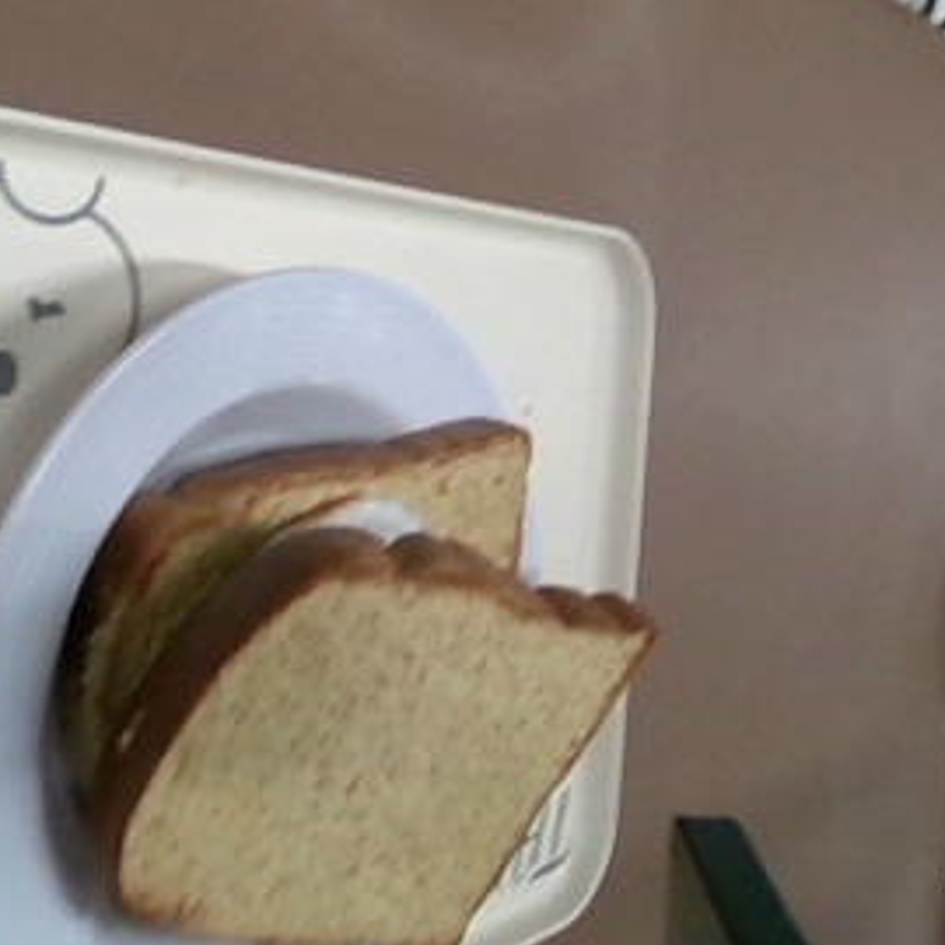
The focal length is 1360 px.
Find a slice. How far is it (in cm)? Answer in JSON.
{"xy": [327, 771], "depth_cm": 32.5}
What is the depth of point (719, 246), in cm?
59.8
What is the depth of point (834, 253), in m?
0.698
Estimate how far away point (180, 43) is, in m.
0.359
